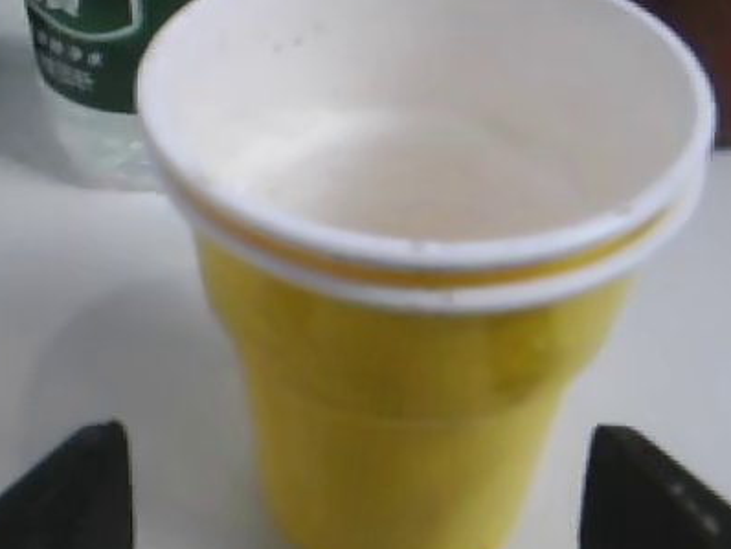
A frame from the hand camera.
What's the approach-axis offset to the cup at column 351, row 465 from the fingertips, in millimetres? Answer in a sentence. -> Projected onto the approach axis, the distance from the fingertips to the cup at column 351, row 465 comes to 6 mm.
